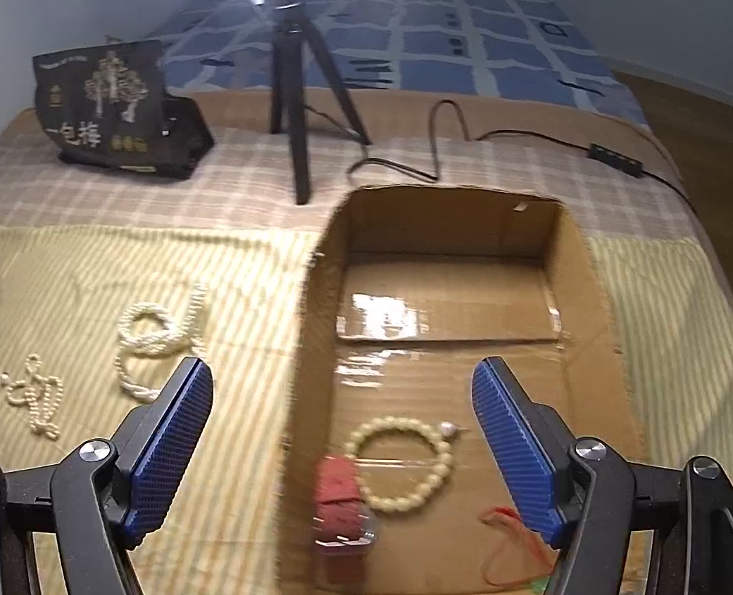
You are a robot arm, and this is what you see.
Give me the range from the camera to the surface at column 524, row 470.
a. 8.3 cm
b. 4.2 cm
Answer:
a.
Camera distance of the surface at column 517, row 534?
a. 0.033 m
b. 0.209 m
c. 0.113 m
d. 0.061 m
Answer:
b.
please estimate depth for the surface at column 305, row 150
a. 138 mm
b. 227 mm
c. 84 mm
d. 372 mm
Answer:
d.
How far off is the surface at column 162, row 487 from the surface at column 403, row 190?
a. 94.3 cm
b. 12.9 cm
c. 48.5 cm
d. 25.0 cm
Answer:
d.
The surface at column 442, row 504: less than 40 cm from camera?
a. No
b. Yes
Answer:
b.
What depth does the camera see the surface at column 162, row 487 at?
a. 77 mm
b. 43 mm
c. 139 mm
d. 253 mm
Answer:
a.
